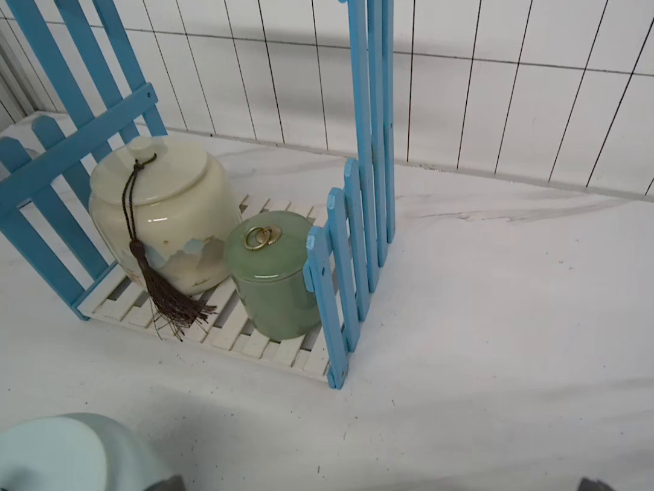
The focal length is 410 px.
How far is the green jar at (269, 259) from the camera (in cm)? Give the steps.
Physical span: about 11.2 cm
Edge pixels: (265, 212), (277, 340)
Apparent span = sqrt((277 - 265)^2 + (340 - 212)^2) = 129 px
Distance = focal length * physical span / apparent span = 410 * 11.2 / 129 = 35.6 cm
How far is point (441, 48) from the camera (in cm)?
51.8
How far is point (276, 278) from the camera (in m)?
0.327
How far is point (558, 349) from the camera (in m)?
0.396
